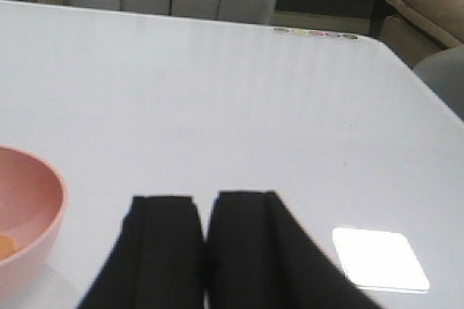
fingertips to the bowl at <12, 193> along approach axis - 0.24 m
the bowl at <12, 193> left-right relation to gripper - Left
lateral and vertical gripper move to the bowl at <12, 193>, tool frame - 0.13 m left; 0.14 m down
